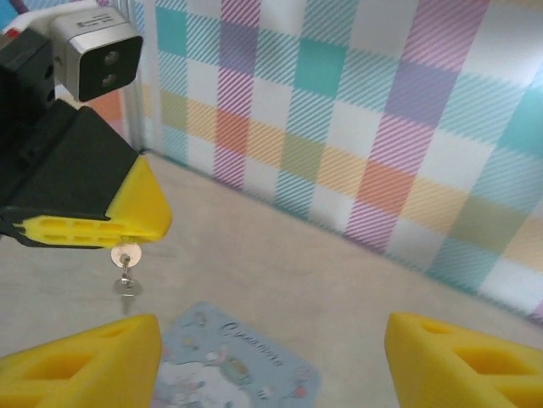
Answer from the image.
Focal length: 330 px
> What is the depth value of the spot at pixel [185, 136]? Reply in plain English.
The camera sees the spot at pixel [185, 136] at a depth of 83.0 centimeters.
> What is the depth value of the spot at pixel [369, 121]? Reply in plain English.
The camera sees the spot at pixel [369, 121] at a depth of 58.5 centimeters.
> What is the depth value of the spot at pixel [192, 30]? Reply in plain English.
The camera sees the spot at pixel [192, 30] at a depth of 69.0 centimeters.
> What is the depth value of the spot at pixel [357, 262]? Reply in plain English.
The camera sees the spot at pixel [357, 262] at a depth of 62.5 centimeters.
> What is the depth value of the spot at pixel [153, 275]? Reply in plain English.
The camera sees the spot at pixel [153, 275] at a depth of 53.8 centimeters.
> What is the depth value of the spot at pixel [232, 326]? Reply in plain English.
The camera sees the spot at pixel [232, 326] at a depth of 39.2 centimeters.
